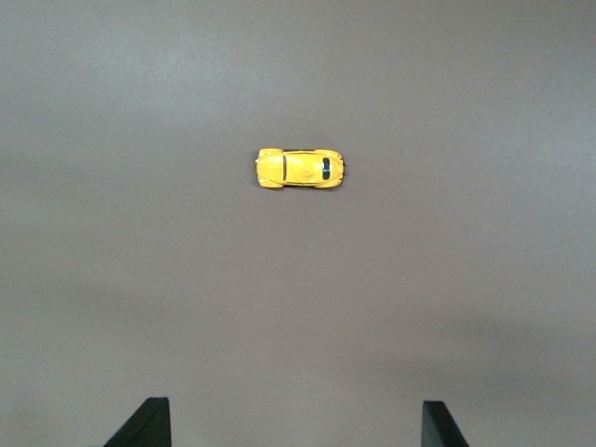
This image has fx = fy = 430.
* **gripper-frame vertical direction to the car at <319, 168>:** up
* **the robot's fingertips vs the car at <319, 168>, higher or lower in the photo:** lower
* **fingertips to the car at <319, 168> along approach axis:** 365 millimeters
